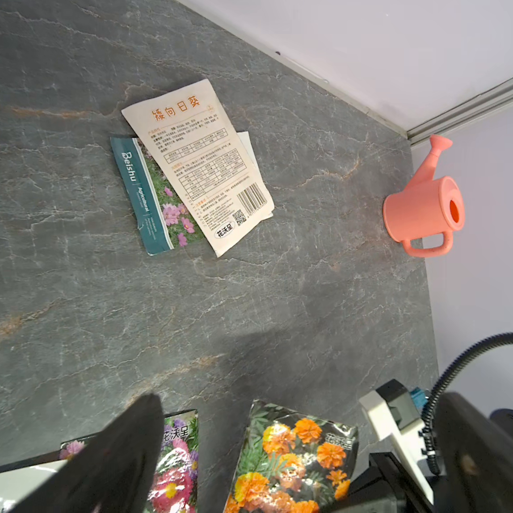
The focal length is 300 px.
(1) vertically in the picture, does the seed packet at (300,452) go down or up to reach the white packet at (180,124)?
Solution: up
(2) right or left: where does the seed packet at (300,452) have to go to get to the white packet at (180,124)?
Solution: left
